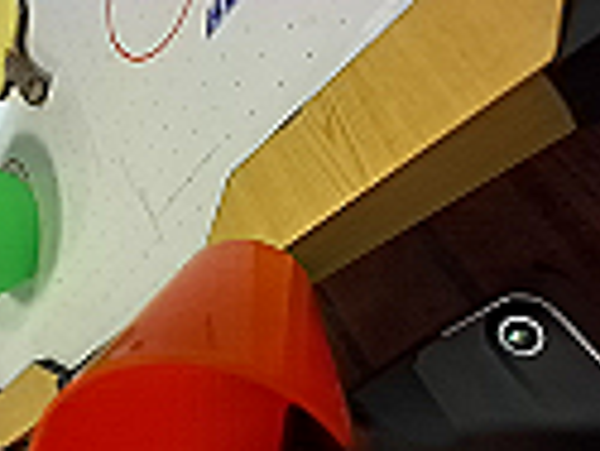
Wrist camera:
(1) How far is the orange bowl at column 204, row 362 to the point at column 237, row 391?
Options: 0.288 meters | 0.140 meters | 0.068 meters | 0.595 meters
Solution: 0.068 meters
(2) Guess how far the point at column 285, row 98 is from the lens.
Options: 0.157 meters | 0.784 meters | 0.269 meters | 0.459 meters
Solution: 0.269 meters
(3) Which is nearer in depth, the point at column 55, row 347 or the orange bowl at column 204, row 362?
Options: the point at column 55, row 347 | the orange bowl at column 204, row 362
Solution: the orange bowl at column 204, row 362
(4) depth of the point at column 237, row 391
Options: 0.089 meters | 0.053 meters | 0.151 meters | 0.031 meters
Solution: 0.151 meters
